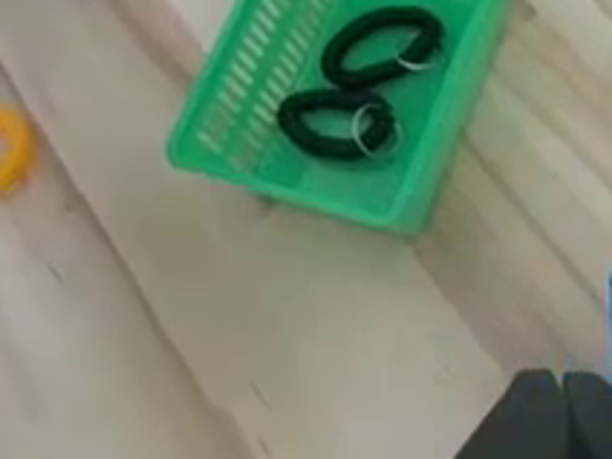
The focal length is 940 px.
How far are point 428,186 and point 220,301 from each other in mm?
116

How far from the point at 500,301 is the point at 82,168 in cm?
23.2

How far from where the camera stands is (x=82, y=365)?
46.5cm

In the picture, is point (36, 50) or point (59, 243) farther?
point (36, 50)

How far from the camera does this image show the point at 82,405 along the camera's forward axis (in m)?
0.457

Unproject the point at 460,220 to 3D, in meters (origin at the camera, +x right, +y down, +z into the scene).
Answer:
(0.071, -0.004, 0.419)

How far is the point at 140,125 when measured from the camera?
50.2cm

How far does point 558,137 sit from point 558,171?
17 mm

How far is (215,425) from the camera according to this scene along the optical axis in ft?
1.407

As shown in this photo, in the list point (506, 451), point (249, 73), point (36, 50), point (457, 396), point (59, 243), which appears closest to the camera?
point (506, 451)

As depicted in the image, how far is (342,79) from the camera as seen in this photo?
0.455 meters

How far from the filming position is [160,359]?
0.451m

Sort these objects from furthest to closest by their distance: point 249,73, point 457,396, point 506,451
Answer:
point 249,73 > point 457,396 > point 506,451

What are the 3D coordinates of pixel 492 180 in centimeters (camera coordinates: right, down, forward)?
(8.6, -2.2, 42.0)

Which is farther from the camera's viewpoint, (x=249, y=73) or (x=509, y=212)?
(x=249, y=73)

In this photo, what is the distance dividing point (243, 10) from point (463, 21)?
104mm

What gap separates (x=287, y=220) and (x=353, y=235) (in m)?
0.035

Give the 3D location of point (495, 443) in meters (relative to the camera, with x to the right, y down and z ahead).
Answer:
(0.017, 0.019, 0.082)

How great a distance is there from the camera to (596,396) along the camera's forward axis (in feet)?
0.303

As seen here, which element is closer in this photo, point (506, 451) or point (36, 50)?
point (506, 451)

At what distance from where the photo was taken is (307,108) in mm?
460

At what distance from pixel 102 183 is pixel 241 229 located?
8.4 cm

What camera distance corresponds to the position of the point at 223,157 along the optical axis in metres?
0.441
